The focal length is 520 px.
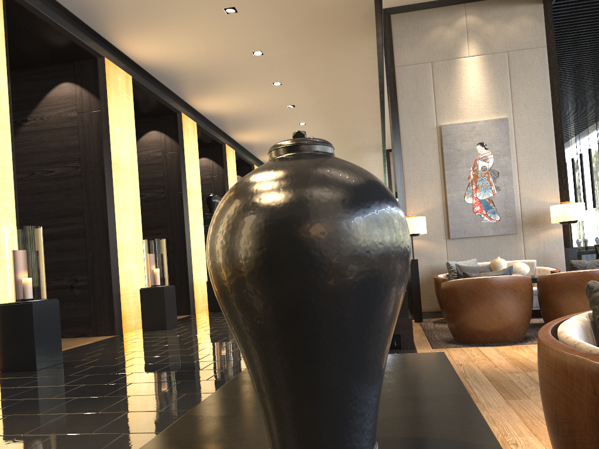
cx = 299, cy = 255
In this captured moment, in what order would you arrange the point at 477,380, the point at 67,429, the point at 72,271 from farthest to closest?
the point at 72,271
the point at 477,380
the point at 67,429

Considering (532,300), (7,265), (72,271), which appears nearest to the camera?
(532,300)

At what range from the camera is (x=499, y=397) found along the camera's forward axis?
287 centimetres

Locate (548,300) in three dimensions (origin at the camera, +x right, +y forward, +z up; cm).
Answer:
(219, 456, -40)

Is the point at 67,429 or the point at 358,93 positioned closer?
the point at 67,429

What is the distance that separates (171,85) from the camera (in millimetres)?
9719

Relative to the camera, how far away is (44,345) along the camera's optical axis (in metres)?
5.04

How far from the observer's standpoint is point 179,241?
10.6 metres

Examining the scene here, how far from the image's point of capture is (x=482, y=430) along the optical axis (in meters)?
0.83

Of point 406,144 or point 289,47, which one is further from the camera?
point 289,47

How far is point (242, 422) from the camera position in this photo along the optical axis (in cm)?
97

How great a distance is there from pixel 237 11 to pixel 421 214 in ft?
12.4

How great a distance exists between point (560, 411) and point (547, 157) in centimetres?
612

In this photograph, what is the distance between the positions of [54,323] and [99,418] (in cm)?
256

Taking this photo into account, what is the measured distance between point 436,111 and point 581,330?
5.82 metres

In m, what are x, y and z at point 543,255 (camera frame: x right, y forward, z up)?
(3.11, 6.60, -0.01)

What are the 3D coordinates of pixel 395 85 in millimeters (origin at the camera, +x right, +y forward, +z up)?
(1282, 6941, 2281)

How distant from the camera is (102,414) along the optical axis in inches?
123

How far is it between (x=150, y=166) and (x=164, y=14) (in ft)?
13.3

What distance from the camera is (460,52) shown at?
6797mm

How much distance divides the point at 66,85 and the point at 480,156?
607 cm

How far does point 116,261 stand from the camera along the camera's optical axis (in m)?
7.71

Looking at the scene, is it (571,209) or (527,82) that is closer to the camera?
(571,209)
